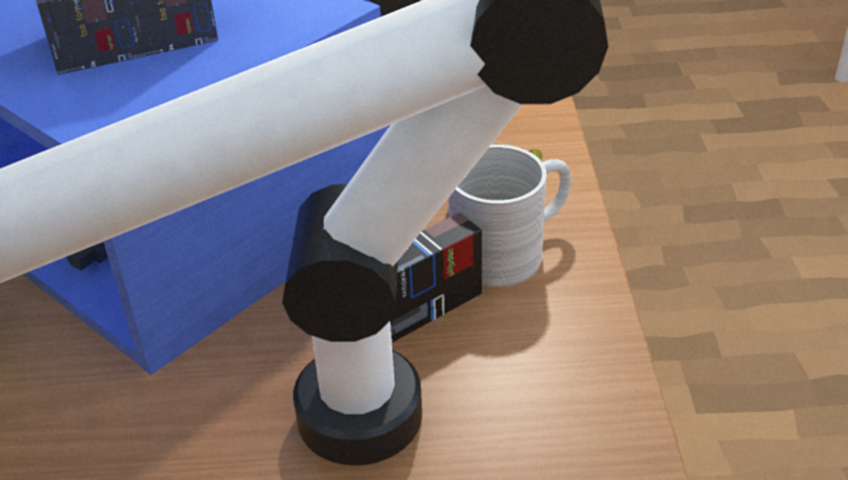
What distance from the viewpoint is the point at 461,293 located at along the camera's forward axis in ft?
2.755

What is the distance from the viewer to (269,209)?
0.825m

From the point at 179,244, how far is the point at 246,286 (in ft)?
0.296

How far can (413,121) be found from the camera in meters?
0.582

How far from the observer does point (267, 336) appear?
0.829 m

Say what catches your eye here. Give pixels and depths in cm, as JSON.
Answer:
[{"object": "box", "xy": [437, 274], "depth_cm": 80.9}]

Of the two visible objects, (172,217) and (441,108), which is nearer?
(441,108)

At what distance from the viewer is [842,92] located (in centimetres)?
228.5

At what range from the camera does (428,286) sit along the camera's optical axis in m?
0.809

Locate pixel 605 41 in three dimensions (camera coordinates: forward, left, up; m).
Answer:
(0.522, -0.089, 0.097)

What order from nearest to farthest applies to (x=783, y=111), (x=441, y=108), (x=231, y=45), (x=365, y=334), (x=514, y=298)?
1. (x=441, y=108)
2. (x=365, y=334)
3. (x=231, y=45)
4. (x=514, y=298)
5. (x=783, y=111)

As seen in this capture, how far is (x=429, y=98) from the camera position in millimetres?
537

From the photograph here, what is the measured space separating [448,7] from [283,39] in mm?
288

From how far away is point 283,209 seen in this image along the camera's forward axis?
83.7 centimetres

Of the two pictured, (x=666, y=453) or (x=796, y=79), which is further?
(x=796, y=79)

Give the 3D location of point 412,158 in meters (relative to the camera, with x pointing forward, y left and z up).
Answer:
(0.587, 0.006, 0.045)

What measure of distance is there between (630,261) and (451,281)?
3.669ft

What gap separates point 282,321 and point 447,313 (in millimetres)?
130
